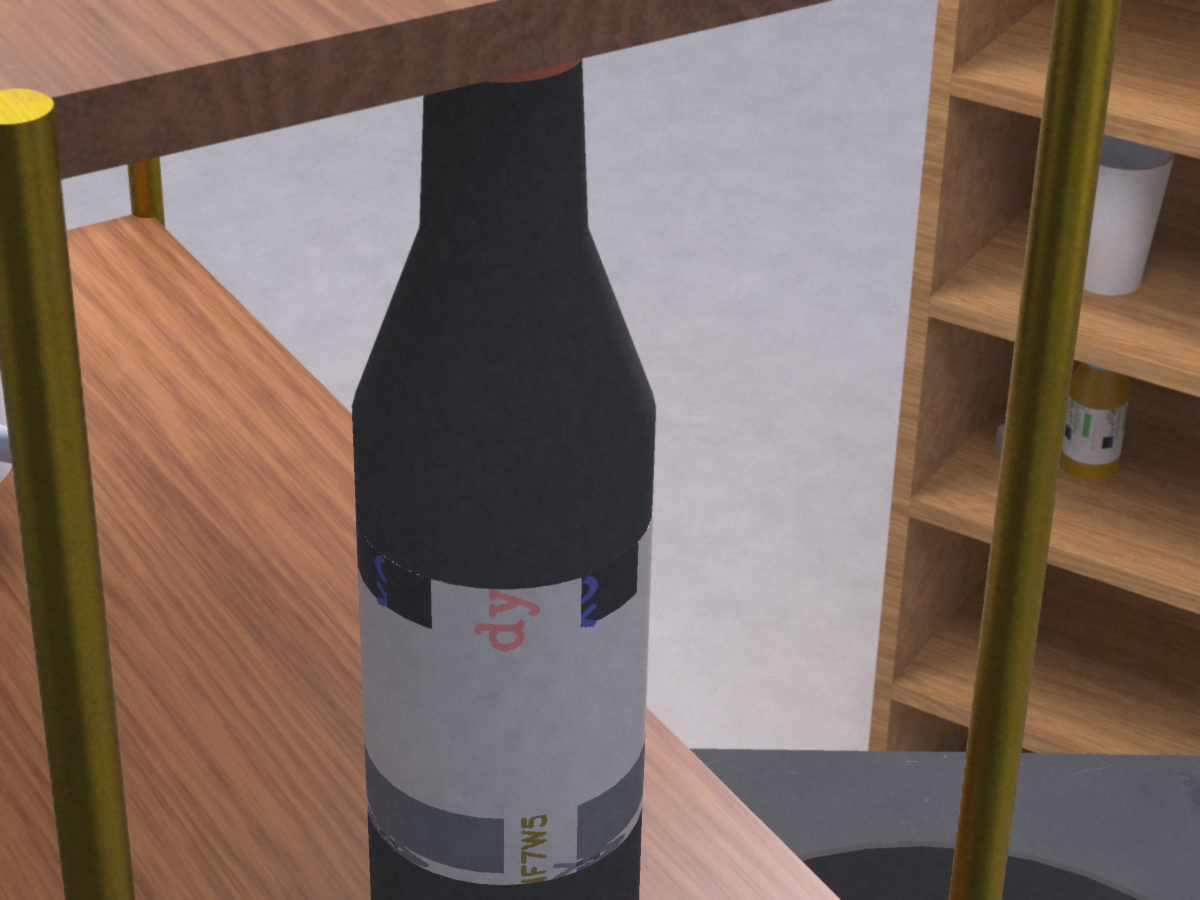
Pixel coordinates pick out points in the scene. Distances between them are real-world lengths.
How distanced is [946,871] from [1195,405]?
45.23 inches

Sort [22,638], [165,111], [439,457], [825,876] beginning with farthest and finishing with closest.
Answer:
1. [825,876]
2. [22,638]
3. [439,457]
4. [165,111]

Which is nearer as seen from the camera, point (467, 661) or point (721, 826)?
point (467, 661)

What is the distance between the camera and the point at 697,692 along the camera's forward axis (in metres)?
2.36

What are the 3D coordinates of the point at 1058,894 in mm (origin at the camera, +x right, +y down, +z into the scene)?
(167, 162, 945)

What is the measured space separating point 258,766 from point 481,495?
172mm

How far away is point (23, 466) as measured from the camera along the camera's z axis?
0.37m

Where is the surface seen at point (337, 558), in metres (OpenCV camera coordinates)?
(-0.072, 0.030, 0.708)

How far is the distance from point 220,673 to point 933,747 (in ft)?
5.26

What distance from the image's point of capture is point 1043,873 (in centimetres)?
94.7

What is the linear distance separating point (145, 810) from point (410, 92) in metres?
0.29

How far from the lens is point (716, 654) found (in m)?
2.41

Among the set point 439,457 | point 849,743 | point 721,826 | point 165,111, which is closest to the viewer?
point 165,111

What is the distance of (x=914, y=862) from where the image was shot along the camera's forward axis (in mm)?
954

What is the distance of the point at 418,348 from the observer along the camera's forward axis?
48.7 centimetres

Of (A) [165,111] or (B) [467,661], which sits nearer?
(A) [165,111]

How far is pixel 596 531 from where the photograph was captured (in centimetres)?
49.9

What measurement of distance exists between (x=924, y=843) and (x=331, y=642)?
35.1cm

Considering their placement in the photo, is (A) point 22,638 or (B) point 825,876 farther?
(B) point 825,876

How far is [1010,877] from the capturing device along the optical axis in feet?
3.12

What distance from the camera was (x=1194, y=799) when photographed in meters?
1.05

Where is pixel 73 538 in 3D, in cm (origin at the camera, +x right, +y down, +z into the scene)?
(-7.5, 1.3, 37.2)

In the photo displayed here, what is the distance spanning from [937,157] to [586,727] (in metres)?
1.34
